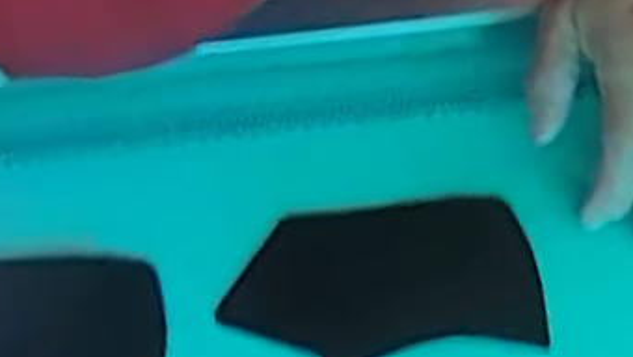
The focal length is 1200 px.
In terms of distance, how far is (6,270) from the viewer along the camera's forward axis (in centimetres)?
50.7

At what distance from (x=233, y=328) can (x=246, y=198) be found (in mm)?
61

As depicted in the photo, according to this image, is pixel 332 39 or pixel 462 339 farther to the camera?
pixel 332 39

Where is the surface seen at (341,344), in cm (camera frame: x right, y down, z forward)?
(1.0, 6.9, 50.2)

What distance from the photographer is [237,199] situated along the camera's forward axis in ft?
1.737

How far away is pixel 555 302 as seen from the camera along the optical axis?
51.2 centimetres

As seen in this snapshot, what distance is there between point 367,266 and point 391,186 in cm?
4.0

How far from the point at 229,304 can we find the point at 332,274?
4.6cm

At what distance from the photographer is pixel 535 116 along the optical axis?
522mm

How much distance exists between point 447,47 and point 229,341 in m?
0.166

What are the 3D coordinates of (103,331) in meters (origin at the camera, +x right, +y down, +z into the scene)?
(-0.088, 0.064, 0.499)

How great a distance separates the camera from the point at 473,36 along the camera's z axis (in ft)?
1.798

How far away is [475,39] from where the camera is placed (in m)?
0.547

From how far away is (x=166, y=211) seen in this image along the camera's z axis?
20.66 inches

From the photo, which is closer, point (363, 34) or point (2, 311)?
point (2, 311)

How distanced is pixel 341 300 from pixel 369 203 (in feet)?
0.157

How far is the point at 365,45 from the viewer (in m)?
0.551

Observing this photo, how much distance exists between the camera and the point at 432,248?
1.708ft

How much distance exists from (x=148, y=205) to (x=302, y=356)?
9.6 cm

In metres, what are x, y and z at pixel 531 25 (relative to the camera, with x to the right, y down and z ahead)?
(0.097, -0.069, 0.544)
